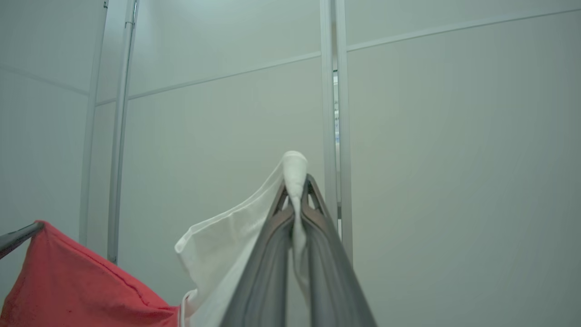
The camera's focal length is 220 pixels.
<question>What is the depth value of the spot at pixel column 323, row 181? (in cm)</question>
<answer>53.9 cm</answer>
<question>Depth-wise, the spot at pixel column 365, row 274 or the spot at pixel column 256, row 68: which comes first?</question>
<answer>the spot at pixel column 365, row 274</answer>
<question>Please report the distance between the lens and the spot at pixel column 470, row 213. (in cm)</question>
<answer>44.6 cm</answer>
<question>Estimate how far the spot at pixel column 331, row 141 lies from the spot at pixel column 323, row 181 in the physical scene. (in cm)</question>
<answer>9.8 cm</answer>
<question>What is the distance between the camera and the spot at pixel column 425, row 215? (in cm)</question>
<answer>47.0 cm</answer>
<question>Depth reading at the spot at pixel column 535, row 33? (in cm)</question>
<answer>42.2 cm</answer>
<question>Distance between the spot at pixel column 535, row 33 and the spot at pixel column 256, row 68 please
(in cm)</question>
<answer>62.2 cm</answer>
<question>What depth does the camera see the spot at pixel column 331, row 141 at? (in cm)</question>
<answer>53.8 cm</answer>
